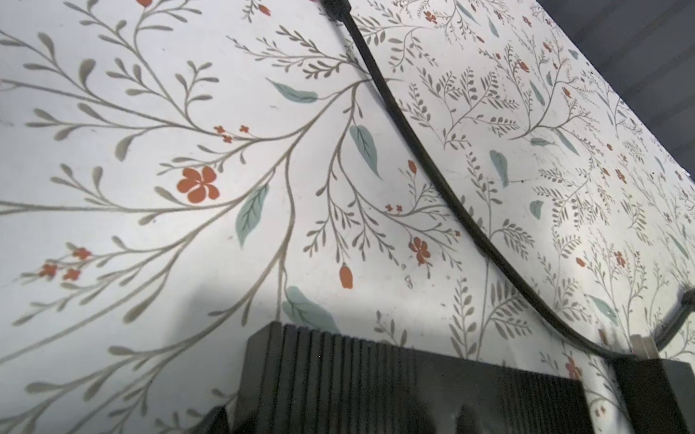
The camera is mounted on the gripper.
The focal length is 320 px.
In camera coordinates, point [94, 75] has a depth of 126 millimetres.
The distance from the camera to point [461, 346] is 152 millimetres.
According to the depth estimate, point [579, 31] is 517 millimetres from the camera.
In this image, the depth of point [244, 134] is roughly 147 millimetres.
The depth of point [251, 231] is 128 millimetres.
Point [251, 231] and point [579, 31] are 612 millimetres apart.
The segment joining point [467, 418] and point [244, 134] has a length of 131 millimetres.
